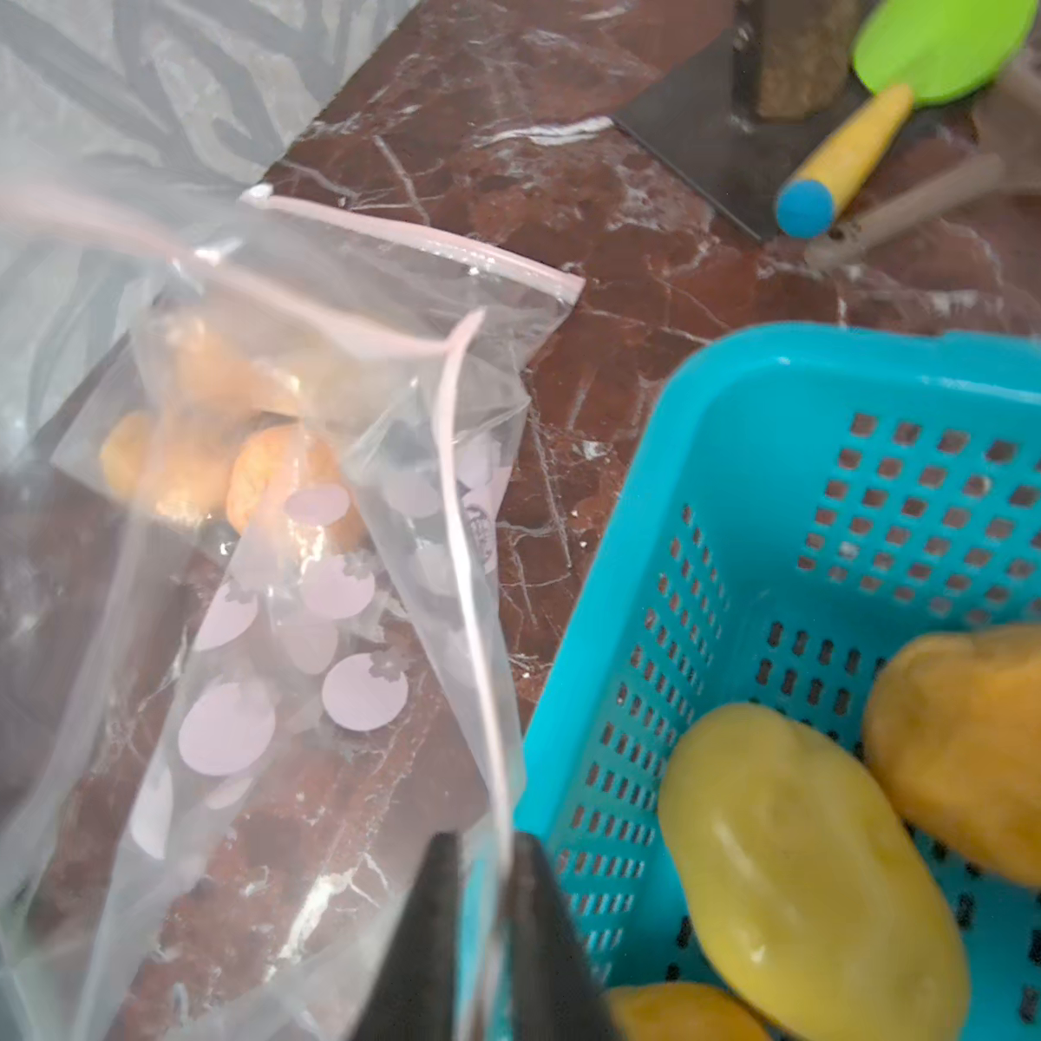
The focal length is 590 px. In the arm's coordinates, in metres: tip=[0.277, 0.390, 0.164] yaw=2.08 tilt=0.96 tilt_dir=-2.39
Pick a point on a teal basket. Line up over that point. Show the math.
Teal basket: pixel (877, 489)
Spot straight below the gripper: (564, 850)
Offset right in the image ≈ 0.099 m
Offset up in the image ≈ 0.094 m
Image right, in the arm's axes = (cos(yaw), sin(yaw)) = (cos(2.08), sin(2.08)) = (-0.487, 0.873)
Image up, in the arm's axes = (-sin(yaw), cos(yaw)) = (-0.873, -0.487)
Move = offset right · image right + offset up · image up = 0.099 · (-0.487, 0.873) + 0.094 · (-0.873, -0.487) = (-0.130, 0.041) m
Goal = tip + move = (0.277, 0.390) + (-0.130, 0.041) = (0.147, 0.431) m
Distance to move = √((-0.130)² + 0.041²) = 0.136 m
Lined up already (within 0.02 m)? 0.136 ≥ 0.02, so no
